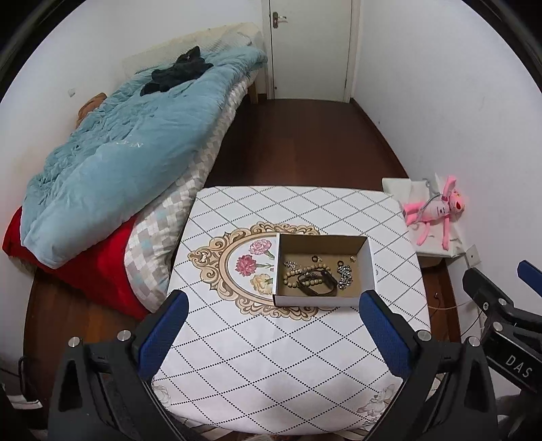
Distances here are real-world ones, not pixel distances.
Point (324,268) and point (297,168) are 99.2 cm apart.
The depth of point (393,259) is 42.0 cm.
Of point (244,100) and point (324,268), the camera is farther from point (244,100).
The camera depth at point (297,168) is 128.3 cm.
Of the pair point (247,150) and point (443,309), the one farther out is point (247,150).
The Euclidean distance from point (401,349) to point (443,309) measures 107.3 cm.
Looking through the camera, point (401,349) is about 6.2 cm away.
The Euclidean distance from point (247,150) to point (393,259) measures 125.8 cm.
